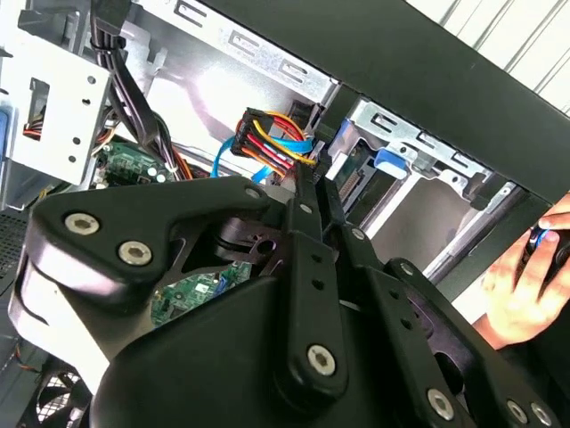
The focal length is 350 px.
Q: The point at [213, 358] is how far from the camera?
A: About 63 millimeters.
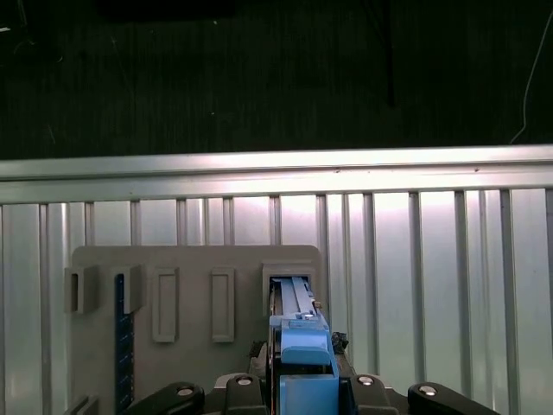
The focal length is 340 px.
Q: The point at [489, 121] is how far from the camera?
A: About 1144 millimeters.
